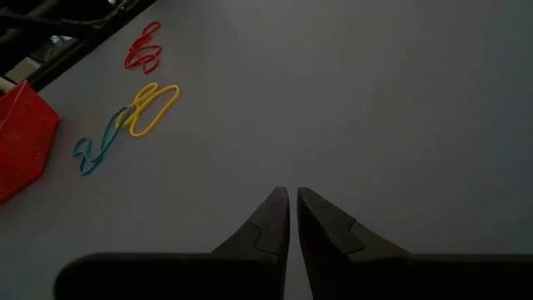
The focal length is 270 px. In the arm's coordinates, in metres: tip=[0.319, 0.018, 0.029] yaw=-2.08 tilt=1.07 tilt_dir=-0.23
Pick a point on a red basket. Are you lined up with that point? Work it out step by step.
Red basket: at (28, 117)
Spot straight below the gripper: (325, 232)
Error right in the picture ≈ -0.340 m
Error up in the picture ≈ 0.181 m
Picture right, in the arm's axes = (cos(yaw), sin(yaw)) = (cos(-2.08), sin(-2.08)) = (-0.487, -0.873)
Picture up, in the arm's axes = (-sin(yaw), cos(yaw)) = (0.873, -0.487)
Move = error right × picture right + error up × picture up = -0.340 × (-0.487, -0.873) + 0.181 × (0.873, -0.487) = (0.324, 0.209) m
Target = tip + move = (0.319, 0.018) + (0.324, 0.209) = (0.643, 0.227) m
Length of the move = √(0.324² + 0.209²) = 0.386 m
Lined up (within 0.02 m)? 0.386 ≥ 0.02, so no
